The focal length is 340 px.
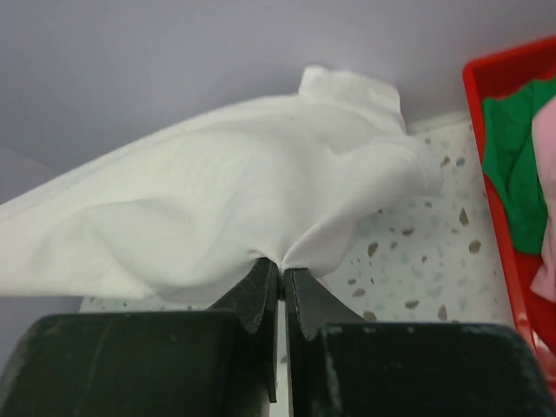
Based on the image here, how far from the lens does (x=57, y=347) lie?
3.2cm

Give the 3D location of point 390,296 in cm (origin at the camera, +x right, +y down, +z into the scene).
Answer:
(15.2, 11.9, 49.0)

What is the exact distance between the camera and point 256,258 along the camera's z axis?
13.6 cm

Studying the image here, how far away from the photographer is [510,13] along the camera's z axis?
419mm

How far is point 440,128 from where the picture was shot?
55.5 cm

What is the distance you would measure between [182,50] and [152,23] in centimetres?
5.1

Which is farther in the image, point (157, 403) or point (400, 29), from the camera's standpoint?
point (400, 29)

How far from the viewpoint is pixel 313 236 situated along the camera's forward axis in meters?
0.141

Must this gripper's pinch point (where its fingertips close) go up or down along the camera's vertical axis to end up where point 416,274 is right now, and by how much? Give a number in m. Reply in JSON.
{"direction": "down", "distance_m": 0.068}

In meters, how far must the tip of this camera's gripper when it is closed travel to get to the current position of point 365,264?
0.401

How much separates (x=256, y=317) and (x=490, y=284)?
0.458 metres

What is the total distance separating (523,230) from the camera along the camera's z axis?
405mm

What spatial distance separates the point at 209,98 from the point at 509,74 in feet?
1.484

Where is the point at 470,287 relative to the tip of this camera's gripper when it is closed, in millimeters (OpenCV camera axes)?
(246, 80, 297)

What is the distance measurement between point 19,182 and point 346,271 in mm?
759

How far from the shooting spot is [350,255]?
54.3cm

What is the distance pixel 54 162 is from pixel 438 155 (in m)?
0.837

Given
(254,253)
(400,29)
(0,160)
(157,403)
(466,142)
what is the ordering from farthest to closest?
1. (0,160)
2. (466,142)
3. (400,29)
4. (254,253)
5. (157,403)

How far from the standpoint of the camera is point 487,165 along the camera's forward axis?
1.346 ft

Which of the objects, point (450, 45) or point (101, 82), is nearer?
point (450, 45)

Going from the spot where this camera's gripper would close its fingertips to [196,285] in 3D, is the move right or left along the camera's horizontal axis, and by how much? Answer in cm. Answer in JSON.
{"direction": "left", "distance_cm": 3.9}

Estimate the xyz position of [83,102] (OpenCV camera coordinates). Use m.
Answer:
(-0.357, -0.198, 0.600)

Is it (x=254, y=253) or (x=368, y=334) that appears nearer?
(x=368, y=334)

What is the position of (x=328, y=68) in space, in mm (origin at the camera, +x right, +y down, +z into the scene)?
(65, -215, 503)

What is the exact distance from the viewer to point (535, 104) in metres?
0.432

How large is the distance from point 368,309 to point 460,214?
190 mm

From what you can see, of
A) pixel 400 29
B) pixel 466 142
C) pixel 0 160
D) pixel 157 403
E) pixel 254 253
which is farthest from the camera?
pixel 0 160
